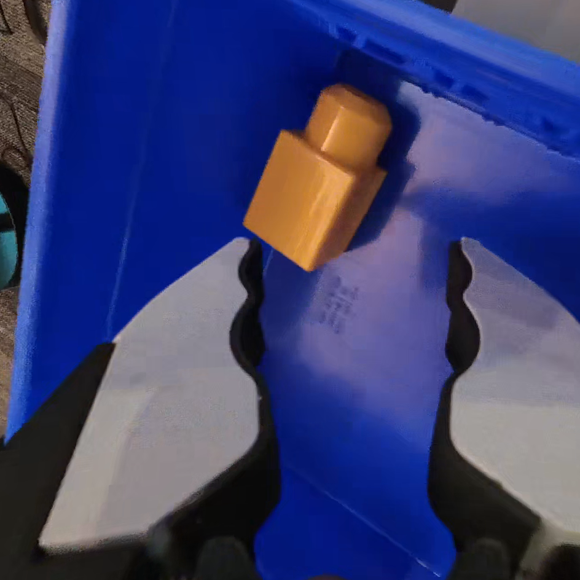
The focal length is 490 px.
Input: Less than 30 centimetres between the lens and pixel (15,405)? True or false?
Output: true
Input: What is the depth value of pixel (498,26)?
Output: 15.1 centimetres
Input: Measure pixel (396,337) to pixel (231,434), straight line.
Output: 13.5 centimetres
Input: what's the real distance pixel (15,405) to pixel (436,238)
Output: 14.7 centimetres
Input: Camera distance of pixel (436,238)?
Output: 17.9 centimetres
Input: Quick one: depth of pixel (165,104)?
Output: 13.7 centimetres
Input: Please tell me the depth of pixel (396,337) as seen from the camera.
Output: 19.9 centimetres
